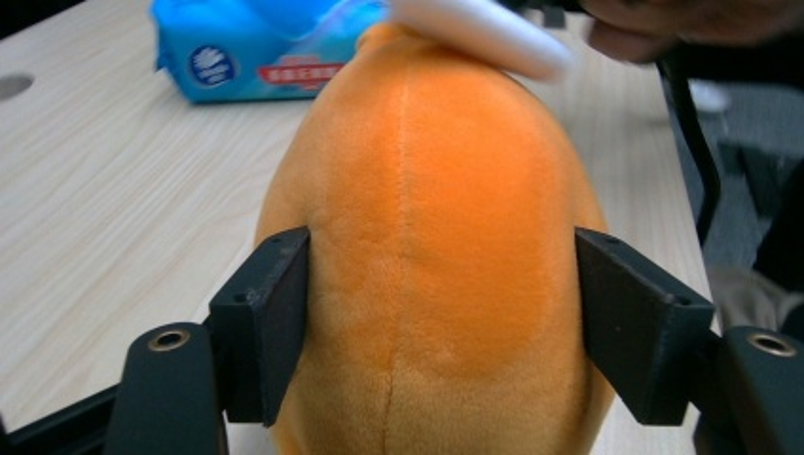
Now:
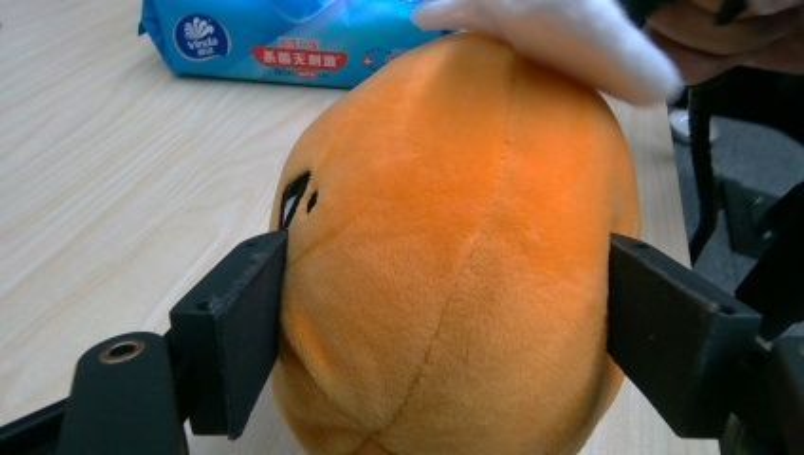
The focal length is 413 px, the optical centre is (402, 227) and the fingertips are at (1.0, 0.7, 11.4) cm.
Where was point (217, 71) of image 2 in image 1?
[228, 94]
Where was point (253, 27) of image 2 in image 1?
[257, 50]
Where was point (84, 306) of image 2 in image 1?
[136, 313]
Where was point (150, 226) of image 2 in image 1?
[185, 238]
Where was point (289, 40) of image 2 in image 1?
[291, 58]
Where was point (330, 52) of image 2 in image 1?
[329, 64]
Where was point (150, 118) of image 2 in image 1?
[173, 144]
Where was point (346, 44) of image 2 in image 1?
[343, 55]
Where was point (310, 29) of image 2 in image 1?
[310, 45]
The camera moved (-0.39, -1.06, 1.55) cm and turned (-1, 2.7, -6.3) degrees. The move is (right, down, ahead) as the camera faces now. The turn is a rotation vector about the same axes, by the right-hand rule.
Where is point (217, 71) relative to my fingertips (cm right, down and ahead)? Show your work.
Same point in image 1: (228, 94)
Lens distortion: small
Without the rotation = (228, 94) rotated by (1, -2.7, 6.3) degrees = (220, 63)
Parallax in y = 63 - 71 = -8 px, too small to triangulate
Depth by eye ≈ 27.6 cm
Right of the camera ≈ -12.5 cm
Down from the camera ≈ -10.6 cm
Offset = (right, down, depth) - fingertips = (-12.5, -10.6, 27.6) - (1.0, 0.7, 11.4) = (-13.5, -11.3, 16.2) cm
Between the fingers? no
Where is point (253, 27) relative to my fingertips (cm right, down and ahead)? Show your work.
Same point in image 1: (257, 50)
Lens distortion: small
Without the rotation = (257, 50) rotated by (1, -2.7, 6.3) degrees = (255, 22)
Parallax in y = 22 - 27 = -5 px, too small to triangulate
Depth by eye ≈ 25.5 cm
Right of the camera ≈ -9.3 cm
Down from the camera ≈ -12.5 cm
Offset = (right, down, depth) - fingertips = (-9.3, -12.5, 25.5) - (1.0, 0.7, 11.4) = (-10.3, -13.2, 14.1) cm
Between the fingers? no
